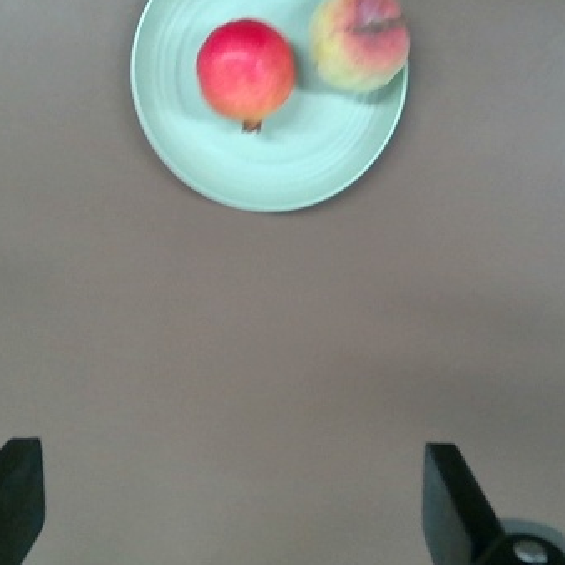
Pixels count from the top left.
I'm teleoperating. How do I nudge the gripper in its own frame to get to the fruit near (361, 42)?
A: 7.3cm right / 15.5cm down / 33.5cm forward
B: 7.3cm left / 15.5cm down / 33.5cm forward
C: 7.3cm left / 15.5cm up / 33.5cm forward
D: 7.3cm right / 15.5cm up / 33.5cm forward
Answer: D
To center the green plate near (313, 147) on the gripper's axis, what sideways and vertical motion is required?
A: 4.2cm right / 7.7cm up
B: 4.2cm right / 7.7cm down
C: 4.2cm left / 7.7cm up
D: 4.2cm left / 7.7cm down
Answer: A
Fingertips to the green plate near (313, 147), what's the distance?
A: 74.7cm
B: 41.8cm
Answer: B
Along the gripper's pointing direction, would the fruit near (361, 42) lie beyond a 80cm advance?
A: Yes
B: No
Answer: B
